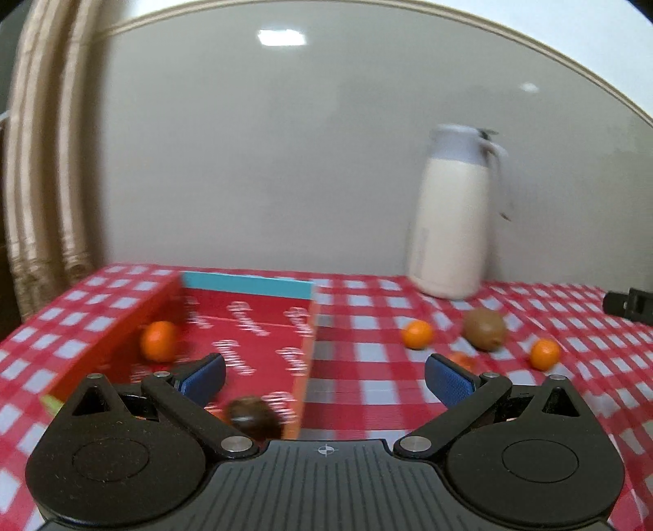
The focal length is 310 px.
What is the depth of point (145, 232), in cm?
53.0
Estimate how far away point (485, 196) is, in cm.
37.6
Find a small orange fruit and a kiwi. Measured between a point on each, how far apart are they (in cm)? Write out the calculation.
Small orange fruit: at (418, 332), depth ≈ 30.4 cm
Kiwi: at (484, 327), depth ≈ 30.0 cm
Difference across the image ≈ 7.7 cm
Depth difference = 30.4 - 30.0 = 0.4 cm
Straight-line distance = sqrt(difference across the image^2 + depth difference^2) = sqrt(7.7^2 + 0.4^2) = 7.7 cm
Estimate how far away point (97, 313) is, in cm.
32.1
